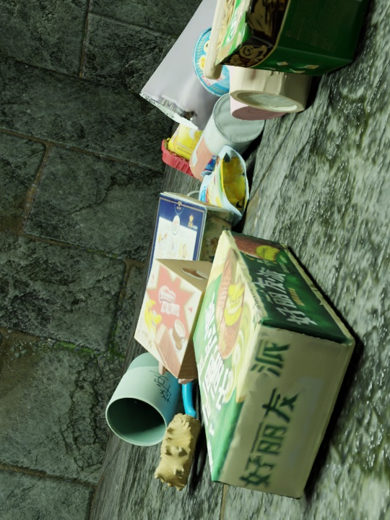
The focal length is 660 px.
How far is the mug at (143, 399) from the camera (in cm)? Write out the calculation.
Opposite edges: (157, 362), (118, 437)
Physical size across the view ≈ 11.4 cm
Apparent size = √((157 − 118)² + (437 − 362)²) = 85 px
Depth = focal length × physical size ÷ apparent size = 660 × 11.4 ÷ 85 = 88.5 cm
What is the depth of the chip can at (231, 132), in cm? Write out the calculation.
Opposite edges: (246, 120), (199, 180)
Physical size across the view ≈ 11.2 cm
Apparent size = √((246 − 199)² + (180 − 120)²) = 76 px
Depth = focal length × physical size ÷ apparent size = 660 × 11.2 ÷ 76 = 97.3 cm
